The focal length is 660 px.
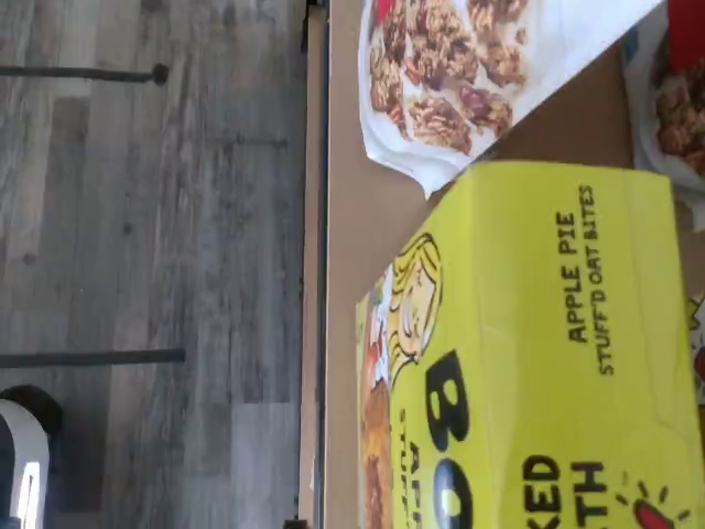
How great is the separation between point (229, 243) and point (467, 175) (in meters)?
0.924

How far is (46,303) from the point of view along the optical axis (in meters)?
0.988

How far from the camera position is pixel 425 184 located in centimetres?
30.4

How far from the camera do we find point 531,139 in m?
0.322

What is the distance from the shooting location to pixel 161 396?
970mm

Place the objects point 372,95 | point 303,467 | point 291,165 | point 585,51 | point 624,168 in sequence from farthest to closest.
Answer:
point 291,165 → point 303,467 → point 624,168 → point 372,95 → point 585,51

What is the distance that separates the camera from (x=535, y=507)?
0.126 metres

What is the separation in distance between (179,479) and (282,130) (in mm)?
566

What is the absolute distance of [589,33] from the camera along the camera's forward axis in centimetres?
17.7

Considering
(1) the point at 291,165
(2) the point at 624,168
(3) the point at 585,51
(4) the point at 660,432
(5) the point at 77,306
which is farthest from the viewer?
(1) the point at 291,165

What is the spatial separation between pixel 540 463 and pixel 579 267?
4.1 cm

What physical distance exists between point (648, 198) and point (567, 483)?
6.4 cm

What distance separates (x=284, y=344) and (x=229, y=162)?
31.1cm

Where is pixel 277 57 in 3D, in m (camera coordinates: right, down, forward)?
(-0.145, -0.372, 1.137)

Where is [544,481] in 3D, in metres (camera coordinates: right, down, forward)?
(0.035, 0.039, 0.128)

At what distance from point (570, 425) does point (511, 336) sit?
2.0 cm

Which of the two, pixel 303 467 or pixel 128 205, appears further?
pixel 128 205

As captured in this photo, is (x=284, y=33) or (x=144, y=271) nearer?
(x=144, y=271)

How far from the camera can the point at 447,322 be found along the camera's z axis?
0.152 m

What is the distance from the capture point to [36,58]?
1.094 metres

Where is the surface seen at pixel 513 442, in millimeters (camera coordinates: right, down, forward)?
(30, 32, 130)

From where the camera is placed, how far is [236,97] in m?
1.110

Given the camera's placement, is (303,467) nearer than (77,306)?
Yes
